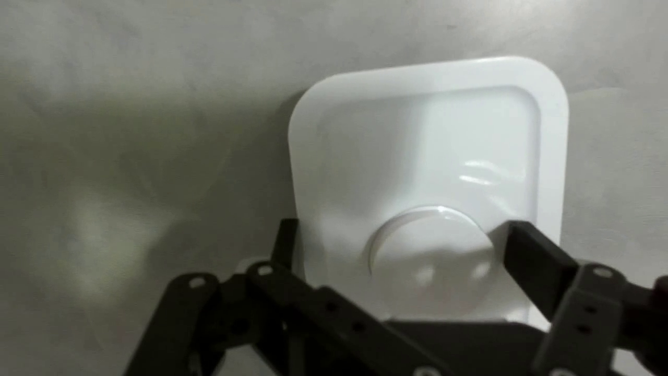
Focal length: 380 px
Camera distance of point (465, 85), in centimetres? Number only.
13.9
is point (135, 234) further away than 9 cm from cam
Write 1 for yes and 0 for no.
1
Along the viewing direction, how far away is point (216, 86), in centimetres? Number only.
17.7
